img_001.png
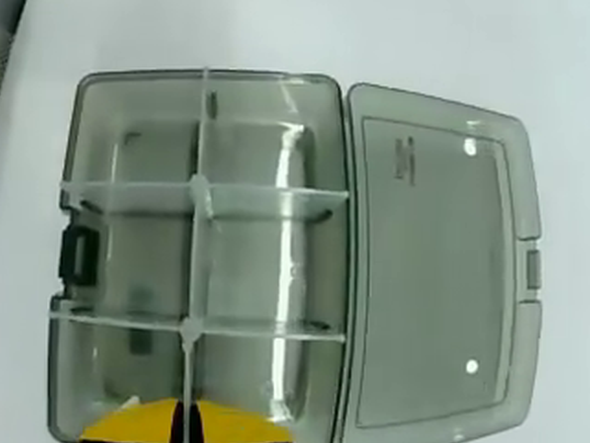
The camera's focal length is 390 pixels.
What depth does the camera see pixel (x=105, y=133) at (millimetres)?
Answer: roughly 185 mm
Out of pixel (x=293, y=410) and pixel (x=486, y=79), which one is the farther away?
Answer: pixel (x=486, y=79)
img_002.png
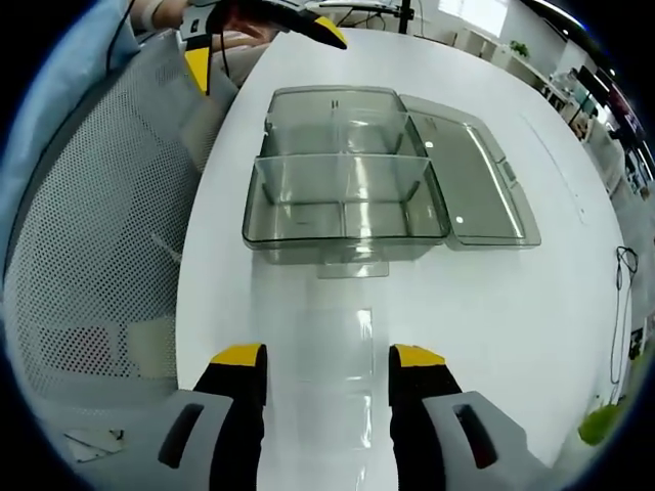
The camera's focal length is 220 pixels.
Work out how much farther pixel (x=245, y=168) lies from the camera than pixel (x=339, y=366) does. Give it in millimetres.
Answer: roughly 57 mm
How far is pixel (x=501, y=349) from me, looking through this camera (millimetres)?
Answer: roughly 122 mm
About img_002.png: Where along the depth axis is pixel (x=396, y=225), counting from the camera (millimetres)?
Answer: roughly 158 mm
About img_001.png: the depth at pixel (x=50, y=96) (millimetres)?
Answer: roughly 186 mm
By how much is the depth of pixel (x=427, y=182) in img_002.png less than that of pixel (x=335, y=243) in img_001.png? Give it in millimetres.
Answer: 38 mm
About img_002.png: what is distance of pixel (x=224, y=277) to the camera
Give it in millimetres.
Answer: roughly 148 mm
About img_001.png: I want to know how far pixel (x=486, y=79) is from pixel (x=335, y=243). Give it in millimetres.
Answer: roughly 169 mm
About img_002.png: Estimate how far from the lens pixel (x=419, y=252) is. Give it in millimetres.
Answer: roughly 129 mm
